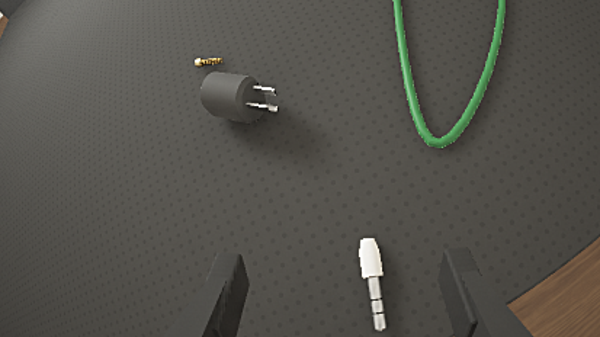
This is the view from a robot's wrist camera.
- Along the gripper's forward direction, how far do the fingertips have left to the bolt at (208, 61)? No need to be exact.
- 7 inches
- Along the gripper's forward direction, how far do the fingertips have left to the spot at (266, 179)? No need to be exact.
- 4 inches
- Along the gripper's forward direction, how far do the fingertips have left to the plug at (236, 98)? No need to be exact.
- 4 inches
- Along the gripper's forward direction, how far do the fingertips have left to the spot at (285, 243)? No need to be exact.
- 3 inches
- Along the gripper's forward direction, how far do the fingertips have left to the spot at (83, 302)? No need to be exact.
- 2 inches
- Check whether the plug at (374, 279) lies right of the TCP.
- yes
